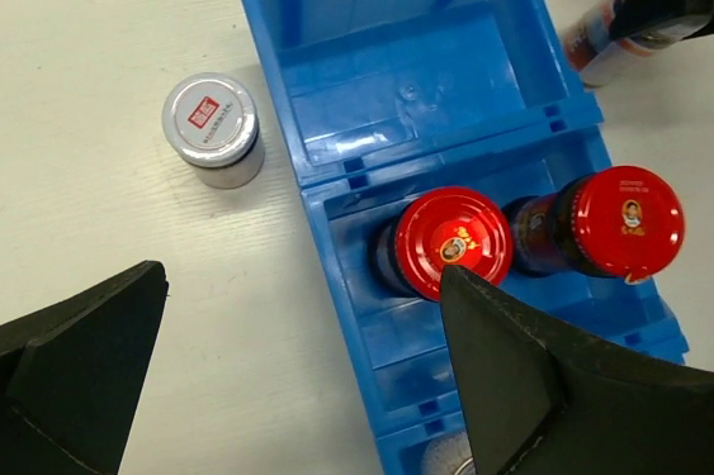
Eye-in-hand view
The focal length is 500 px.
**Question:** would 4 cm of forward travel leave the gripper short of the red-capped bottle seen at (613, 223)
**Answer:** yes

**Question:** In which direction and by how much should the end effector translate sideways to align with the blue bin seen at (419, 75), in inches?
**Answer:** 3.6 to the right

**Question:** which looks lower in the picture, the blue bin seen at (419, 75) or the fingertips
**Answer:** the fingertips

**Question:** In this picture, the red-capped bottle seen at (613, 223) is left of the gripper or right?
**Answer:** right

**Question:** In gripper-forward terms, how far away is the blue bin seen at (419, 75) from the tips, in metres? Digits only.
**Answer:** 0.290

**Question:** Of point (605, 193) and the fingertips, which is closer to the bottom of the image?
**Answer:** the fingertips

